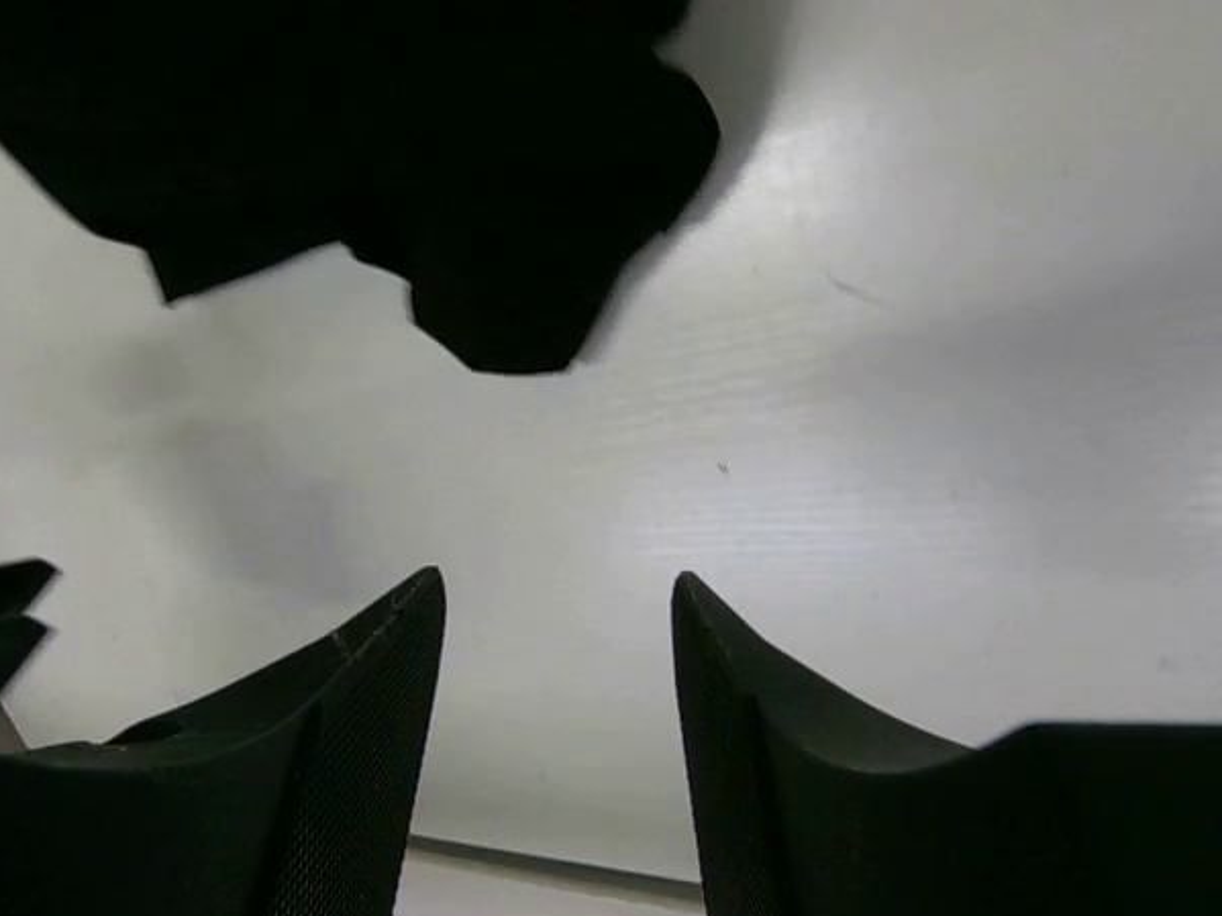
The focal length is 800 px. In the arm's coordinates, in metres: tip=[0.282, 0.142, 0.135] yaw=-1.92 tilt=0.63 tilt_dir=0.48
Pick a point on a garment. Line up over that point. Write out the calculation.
Garment: pixel (388, 143)
Where the gripper would land: (766, 382)
Offset right in the image ≈ -0.127 m
Offset up in the image ≈ 0.066 m
Image right, in the arm's axes = (cos(yaw), sin(yaw)) = (cos(-1.92), sin(-1.92)) = (-0.342, -0.940)
Image up, in the arm's axes = (-sin(yaw), cos(yaw)) = (0.940, -0.342)
Move = offset right * image right + offset up * image up = -0.127 * (-0.342, -0.940) + 0.066 * (0.940, -0.342) = (0.105, 0.097) m
Goal = tip + move = (0.282, 0.142) + (0.105, 0.097) = (0.387, 0.239) m
Distance to move = sqrt(0.105^2 + 0.097^2) = 0.143 m
Lined up to begin with (within 0.02 m)? 0.143 >= 0.02, so no
